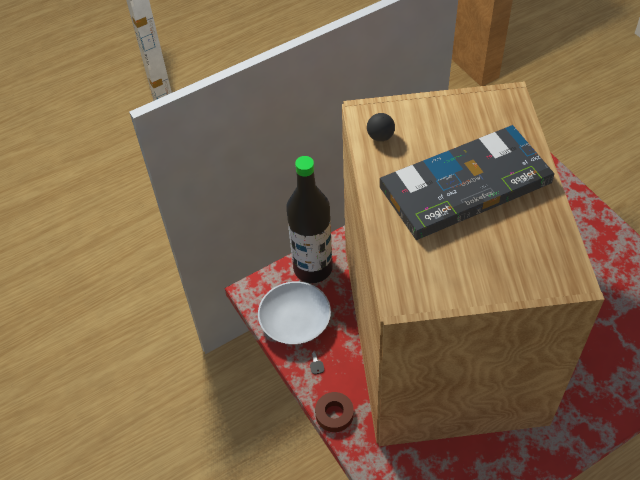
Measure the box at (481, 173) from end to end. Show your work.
True size ≈ 22.7 cm
Edges: (395, 209), (535, 151)
Size in the image = √((535 - 395)² + (209 - 151)²) = 152 px
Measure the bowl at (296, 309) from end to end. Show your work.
True size ≈ 12.4 cm
Edges: (270, 336), (318, 289)
Size in the image = √((318 - 270)² + (336 - 289)²) = 67 px
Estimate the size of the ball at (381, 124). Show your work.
True size ≈ 4.1 cm
Edges: (381, 113), (381, 141)
Size in the image = 141 - 113 = 28 px
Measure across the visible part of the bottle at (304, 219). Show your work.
True size ≈ 7.1 cm
Edges: (288, 220), (329, 218)
Size in the image = √((329 - 288)² + (220 - 218)²) = 41 px
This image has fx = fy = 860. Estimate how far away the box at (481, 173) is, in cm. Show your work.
Distance = focal length · true size / size in the image = 860 · 22.7 / 152 = 128.4 cm
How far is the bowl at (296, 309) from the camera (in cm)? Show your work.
Distance = focal length · true size / size in the image = 860 · 12.4 / 67 = 159.2 cm
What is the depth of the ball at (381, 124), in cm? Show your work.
Distance = focal length · true size / size in the image = 860 · 4.1 / 28 = 125.9 cm
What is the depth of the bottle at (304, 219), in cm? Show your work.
Distance = focal length · true size / size in the image = 860 · 7.1 / 41 = 148.9 cm
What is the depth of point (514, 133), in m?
1.264
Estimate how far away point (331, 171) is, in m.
2.040
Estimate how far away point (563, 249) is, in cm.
116.6
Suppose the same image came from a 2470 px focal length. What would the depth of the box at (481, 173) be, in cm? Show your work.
Distance = focal length · true size / size in the image = 2470 · 22.7 / 152 = 368.9 cm
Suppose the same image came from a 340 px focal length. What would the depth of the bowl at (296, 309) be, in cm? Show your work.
Distance = focal length · true size / size in the image = 340 · 12.4 / 67 = 62.9 cm
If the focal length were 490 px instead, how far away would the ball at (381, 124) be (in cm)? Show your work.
Distance = focal length · true size / size in the image = 490 · 4.1 / 28 = 71.7 cm
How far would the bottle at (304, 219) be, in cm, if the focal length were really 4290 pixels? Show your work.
Distance = focal length · true size / size in the image = 4290 · 7.1 / 41 = 742.9 cm
